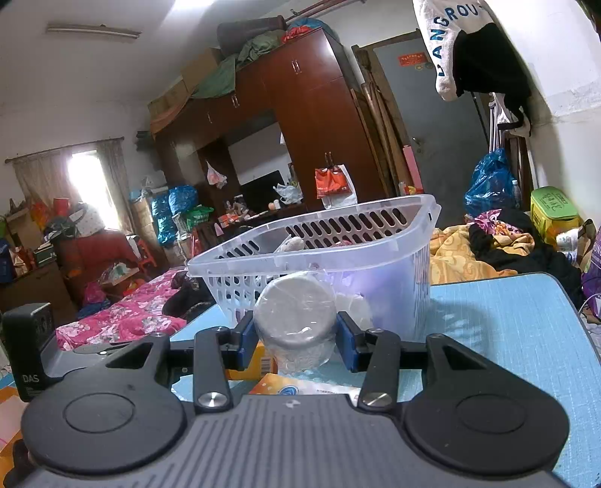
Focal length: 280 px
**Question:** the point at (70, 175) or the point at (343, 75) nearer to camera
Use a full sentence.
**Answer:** Between the point at (343, 75) and the point at (70, 175), the nearer to the camera turns out to be the point at (343, 75).

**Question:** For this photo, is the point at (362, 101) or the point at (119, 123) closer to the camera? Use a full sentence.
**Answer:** Looking at the point at (362, 101) and the point at (119, 123), the camera sits closer to the point at (362, 101).

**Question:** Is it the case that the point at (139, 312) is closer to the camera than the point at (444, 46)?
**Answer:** nope

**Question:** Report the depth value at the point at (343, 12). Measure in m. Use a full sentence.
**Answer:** Measured from the camera, the point at (343, 12) is 2.30 m away.

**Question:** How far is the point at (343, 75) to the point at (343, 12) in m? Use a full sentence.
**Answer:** The distance from the point at (343, 75) to the point at (343, 12) is 1.15 m.

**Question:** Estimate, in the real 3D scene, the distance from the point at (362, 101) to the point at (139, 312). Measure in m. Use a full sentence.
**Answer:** The segment joining the point at (362, 101) and the point at (139, 312) has a length of 2.55 m.

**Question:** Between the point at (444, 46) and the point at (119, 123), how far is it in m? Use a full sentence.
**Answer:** The distance of the point at (119, 123) from the point at (444, 46) is about 4.24 m.

